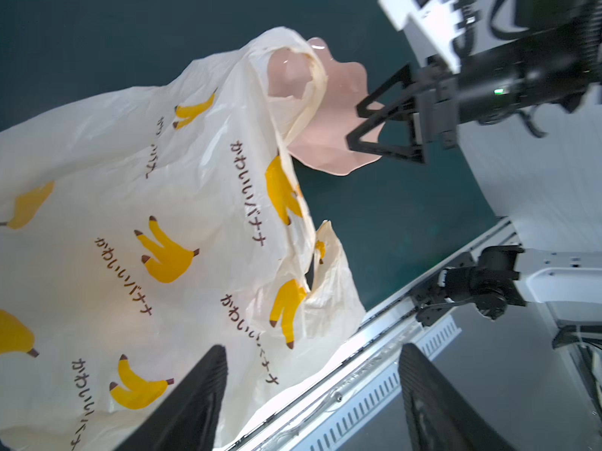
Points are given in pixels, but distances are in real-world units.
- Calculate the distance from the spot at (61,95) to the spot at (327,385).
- 52.6 cm
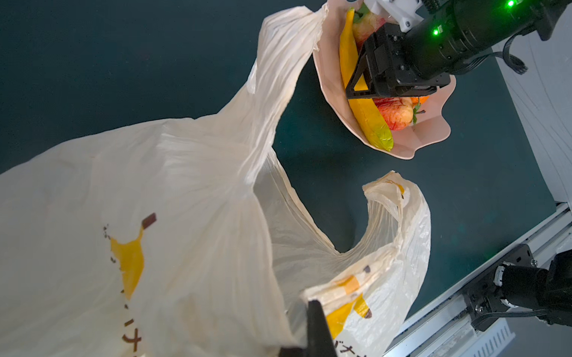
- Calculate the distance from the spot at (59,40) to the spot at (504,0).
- 41.7 cm
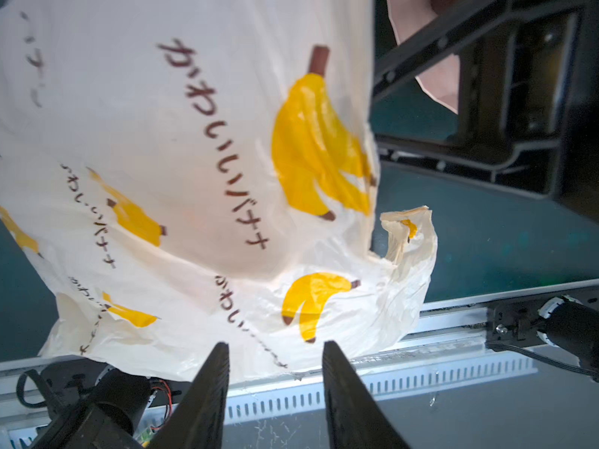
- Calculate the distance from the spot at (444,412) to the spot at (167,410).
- 39.3 cm
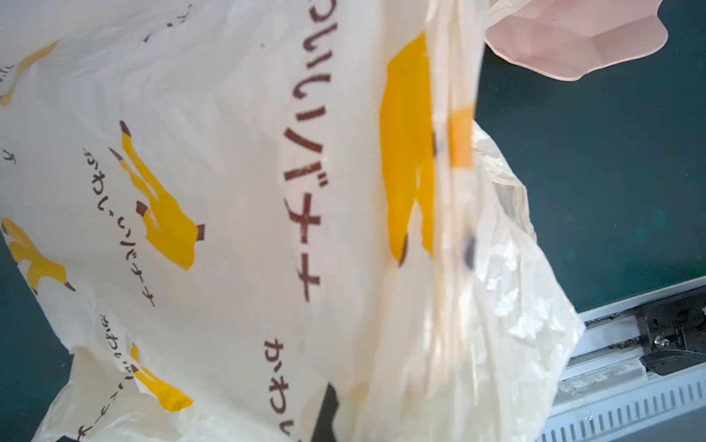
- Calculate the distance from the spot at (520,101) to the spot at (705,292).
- 27.8 cm
